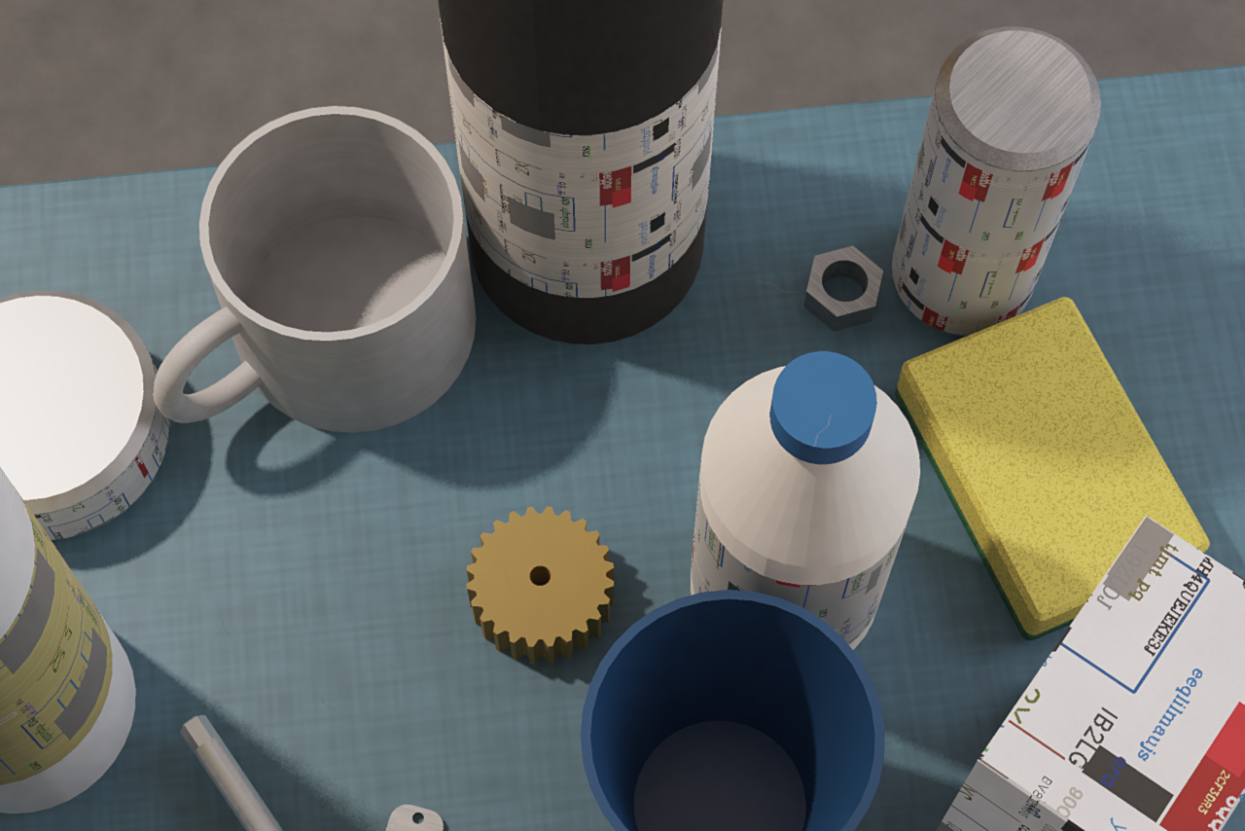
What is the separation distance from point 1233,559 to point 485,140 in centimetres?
30.6

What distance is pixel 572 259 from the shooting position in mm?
784

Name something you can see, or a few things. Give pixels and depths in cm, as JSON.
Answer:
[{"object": "nut", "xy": [852, 270], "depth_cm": 85.3}, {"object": "mug", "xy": [328, 264], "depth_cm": 85.6}]

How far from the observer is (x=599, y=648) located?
0.804 metres

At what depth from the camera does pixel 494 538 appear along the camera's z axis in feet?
2.617

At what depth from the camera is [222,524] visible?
2.695 feet

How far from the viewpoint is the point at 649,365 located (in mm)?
846

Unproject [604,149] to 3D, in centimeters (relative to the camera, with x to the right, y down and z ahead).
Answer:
(-0.6, -8.2, 71.5)

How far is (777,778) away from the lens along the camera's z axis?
0.783 m

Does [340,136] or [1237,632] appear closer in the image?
[1237,632]

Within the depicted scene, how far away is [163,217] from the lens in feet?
2.849

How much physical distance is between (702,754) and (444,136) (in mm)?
939

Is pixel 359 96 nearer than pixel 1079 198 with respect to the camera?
No

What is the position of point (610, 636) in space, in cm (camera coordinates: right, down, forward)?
(-0.4, 7.7, 80.6)

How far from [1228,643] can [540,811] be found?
0.834 ft

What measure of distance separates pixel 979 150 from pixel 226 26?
3.482ft

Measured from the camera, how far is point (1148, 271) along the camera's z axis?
861 mm

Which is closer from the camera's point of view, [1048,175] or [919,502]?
[1048,175]
